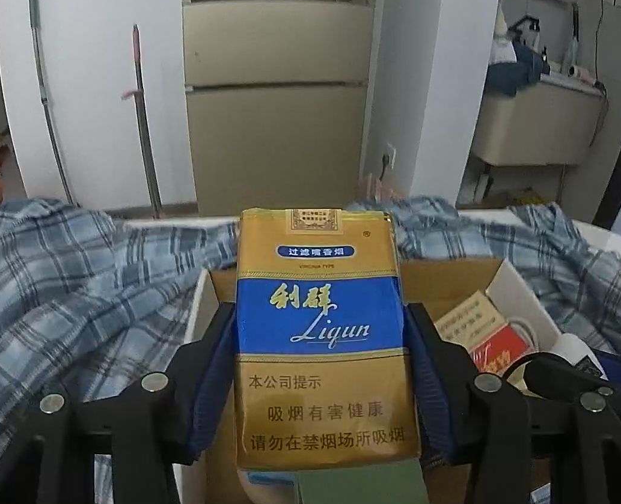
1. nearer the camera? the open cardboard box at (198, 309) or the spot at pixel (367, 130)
the open cardboard box at (198, 309)
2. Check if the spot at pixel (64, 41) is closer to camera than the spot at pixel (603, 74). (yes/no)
yes
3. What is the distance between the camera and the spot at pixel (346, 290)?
approx. 11.6 cm
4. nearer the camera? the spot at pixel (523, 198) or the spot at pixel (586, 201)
the spot at pixel (586, 201)
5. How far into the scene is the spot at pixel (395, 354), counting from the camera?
approx. 10.7 cm
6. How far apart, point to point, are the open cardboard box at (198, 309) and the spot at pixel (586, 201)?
approx. 221.3 cm
